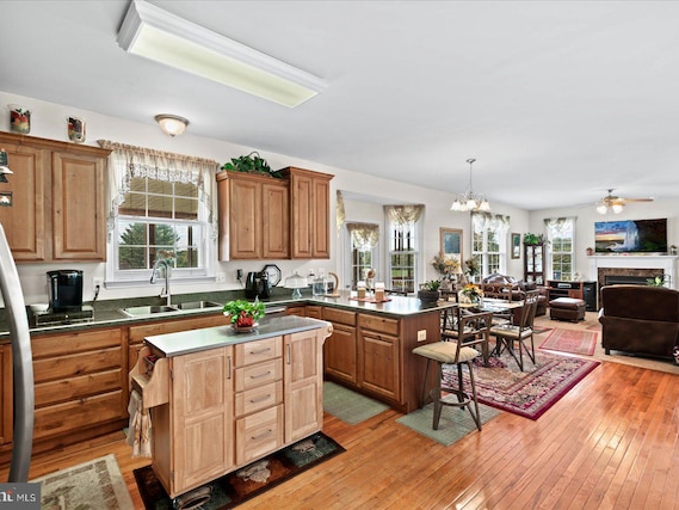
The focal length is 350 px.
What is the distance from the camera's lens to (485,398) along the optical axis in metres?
3.42

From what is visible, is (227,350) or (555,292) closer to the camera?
(227,350)

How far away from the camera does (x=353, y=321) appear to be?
11.6 feet

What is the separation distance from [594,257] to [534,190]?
137 inches

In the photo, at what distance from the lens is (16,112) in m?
2.77

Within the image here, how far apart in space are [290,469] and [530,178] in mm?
5711

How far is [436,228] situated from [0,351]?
6.29 m

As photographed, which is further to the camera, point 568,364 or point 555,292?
point 555,292

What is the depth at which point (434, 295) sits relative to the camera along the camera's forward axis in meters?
3.68

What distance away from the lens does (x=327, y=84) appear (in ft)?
8.70

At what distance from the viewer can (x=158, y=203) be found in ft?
12.4

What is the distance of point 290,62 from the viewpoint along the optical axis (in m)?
2.37

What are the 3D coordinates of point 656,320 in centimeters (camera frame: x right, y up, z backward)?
(406, -84, -447)

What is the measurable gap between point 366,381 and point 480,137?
2.88 meters

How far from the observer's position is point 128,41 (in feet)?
6.73

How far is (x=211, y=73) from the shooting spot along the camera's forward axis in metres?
2.37

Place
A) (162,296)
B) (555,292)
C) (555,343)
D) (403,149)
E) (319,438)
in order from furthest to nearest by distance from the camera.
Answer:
1. (555,292)
2. (555,343)
3. (403,149)
4. (162,296)
5. (319,438)

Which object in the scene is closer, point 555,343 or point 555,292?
point 555,343

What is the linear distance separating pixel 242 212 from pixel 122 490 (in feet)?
8.63

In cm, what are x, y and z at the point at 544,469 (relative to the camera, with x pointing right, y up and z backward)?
(136, -143, -232)

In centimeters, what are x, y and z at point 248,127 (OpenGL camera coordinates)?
(-93, 131, -359)

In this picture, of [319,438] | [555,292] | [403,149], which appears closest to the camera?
[319,438]

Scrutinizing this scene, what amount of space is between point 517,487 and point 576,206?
896 centimetres
